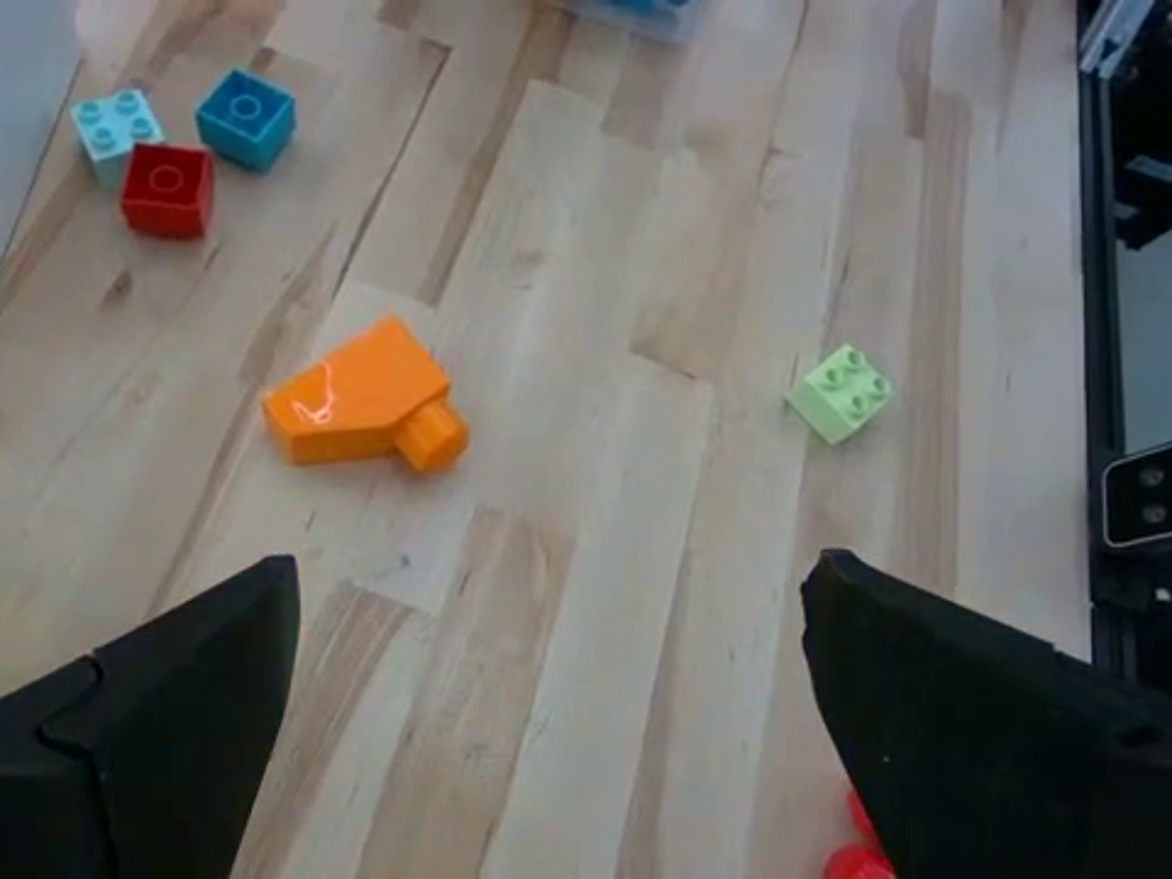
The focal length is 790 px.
the small bright-green studded plastic brick @ (843,391) measured width	38 millimetres.
depth reading for the small bright-green studded plastic brick @ (843,391)	347 millimetres.
